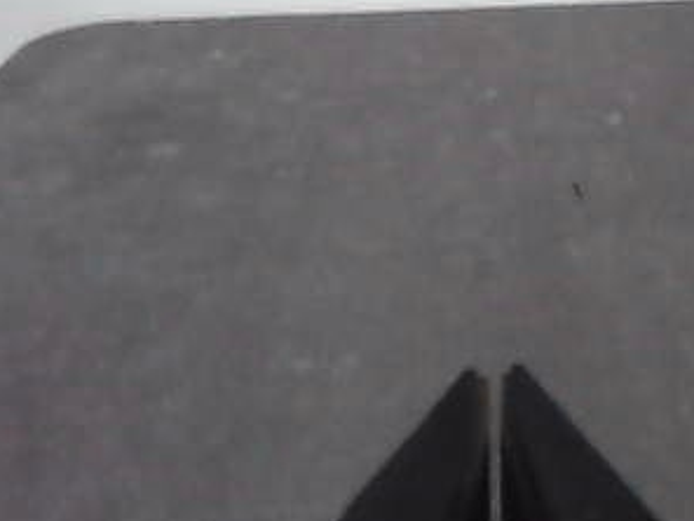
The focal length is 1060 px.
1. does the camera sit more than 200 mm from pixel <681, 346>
Yes.
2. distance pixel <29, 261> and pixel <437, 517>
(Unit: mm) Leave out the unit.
415
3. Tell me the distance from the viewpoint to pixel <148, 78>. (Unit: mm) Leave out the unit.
658
